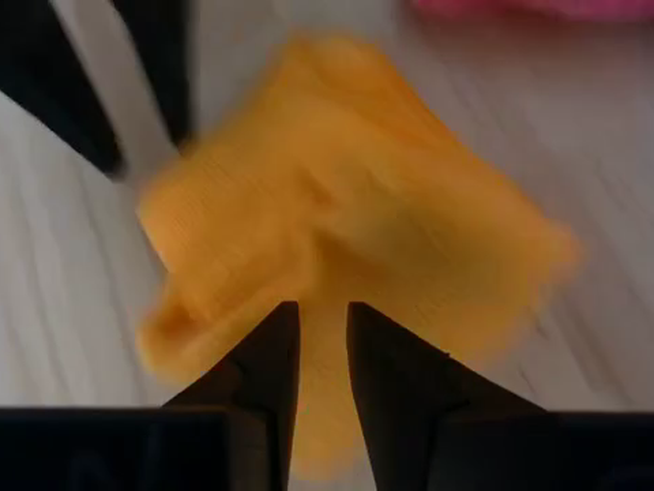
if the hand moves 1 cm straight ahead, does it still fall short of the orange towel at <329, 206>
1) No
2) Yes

2)

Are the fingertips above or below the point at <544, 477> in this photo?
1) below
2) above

2)

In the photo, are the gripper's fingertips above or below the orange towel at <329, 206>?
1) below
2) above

1)

